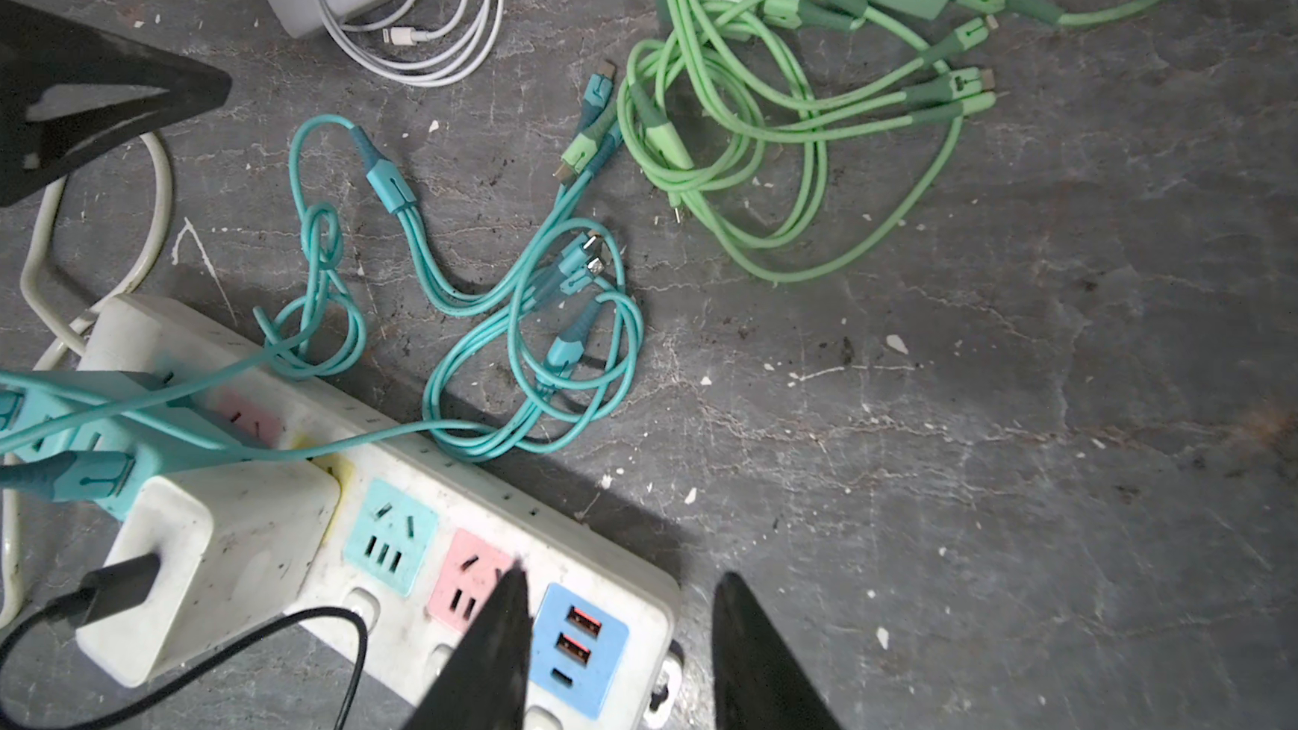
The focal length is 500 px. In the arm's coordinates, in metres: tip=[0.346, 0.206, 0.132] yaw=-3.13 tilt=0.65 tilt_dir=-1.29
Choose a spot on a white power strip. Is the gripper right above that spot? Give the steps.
White power strip: at (601, 597)
Going straight down, the gripper lands at: (674, 479)
Error right in the image ≈ -0.024 m
Error up in the image ≈ -0.035 m
Image right, in the arm's axes = (cos(yaw), sin(yaw)) = (cos(-3.13), sin(-3.13)) = (-1.000, -0.012)
Image up, in the arm's axes = (-sin(yaw), cos(yaw)) = (0.012, -1.000)
Move = error right * image right + error up * image up = -0.024 * (-1.000, -0.012) + (-0.035) * (0.012, -1.000) = (0.024, 0.035) m
Target = tip + move = (0.346, 0.206) + (0.024, 0.035) = (0.370, 0.241) m
Length of the move = sqrt(0.024^2 + 0.035^2) = 0.042 m
Lined up (within 0.02 m)? 0.042 >= 0.02, so no
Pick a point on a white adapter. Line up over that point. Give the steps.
White adapter: at (232, 522)
Going straight down, the gripper lands at: (674, 479)
Error right in the image ≈ -0.135 m
Error up in the image ≈ -0.003 m
Image right, in the arm's axes = (cos(yaw), sin(yaw)) = (cos(-3.13), sin(-3.13)) = (-1.000, -0.012)
Image up, in the arm's axes = (-sin(yaw), cos(yaw)) = (0.012, -1.000)
Move = error right * image right + error up * image up = -0.135 * (-1.000, -0.012) + (-0.003) * (0.012, -1.000) = (0.135, 0.005) m
Target = tip + move = (0.346, 0.206) + (0.135, 0.005) = (0.481, 0.211) m
Length of the move = sqrt(0.135^2 + 0.005^2) = 0.135 m
Already lined up (within 0.02 m)? 0.135 >= 0.02, so no
